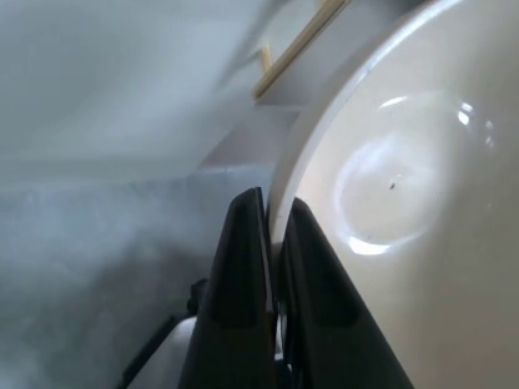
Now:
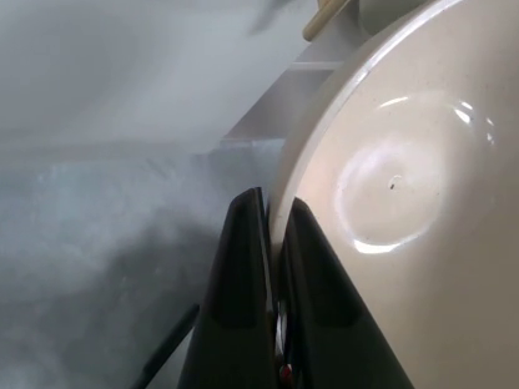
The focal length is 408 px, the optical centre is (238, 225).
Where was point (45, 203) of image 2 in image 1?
[33, 223]
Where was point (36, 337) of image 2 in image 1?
[21, 348]
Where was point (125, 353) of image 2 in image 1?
[105, 364]
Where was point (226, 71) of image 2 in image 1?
[193, 117]
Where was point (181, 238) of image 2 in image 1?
[160, 256]
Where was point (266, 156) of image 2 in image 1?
[240, 180]
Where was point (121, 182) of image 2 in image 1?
[105, 204]
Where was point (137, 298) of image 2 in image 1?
[118, 312]
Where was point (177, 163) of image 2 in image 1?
[158, 187]
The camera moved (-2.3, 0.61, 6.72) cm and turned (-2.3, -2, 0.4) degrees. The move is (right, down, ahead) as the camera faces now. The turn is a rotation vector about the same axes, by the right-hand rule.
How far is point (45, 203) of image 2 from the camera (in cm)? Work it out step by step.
In image 1: (33, 223)
Lens distortion: small
Corrected for the turn = (33, 223) rotated by (2.3, 2, -0.4) degrees = (50, 208)
Parallax in x = 50 − 45 = 5 px, too small to triangulate
Depth ≈ 73.4 cm
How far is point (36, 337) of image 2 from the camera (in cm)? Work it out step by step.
In image 1: (21, 348)
Lens distortion: small
Corrected for the turn = (21, 348) rotated by (2.3, 2, -0.4) degrees = (42, 330)
Parallax in y = 330 − 337 = -7 px, too small to triangulate
Depth ≈ 71.6 cm
